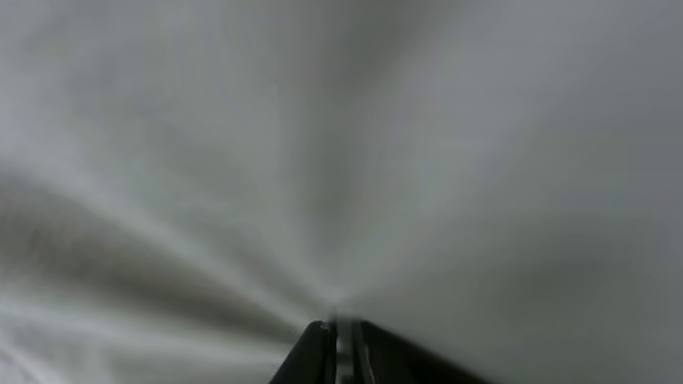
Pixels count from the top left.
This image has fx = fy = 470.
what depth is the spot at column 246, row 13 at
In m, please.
Around 0.086 metres
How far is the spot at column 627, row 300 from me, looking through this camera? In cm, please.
Around 7.4 centimetres
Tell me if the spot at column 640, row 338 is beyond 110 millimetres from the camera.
No
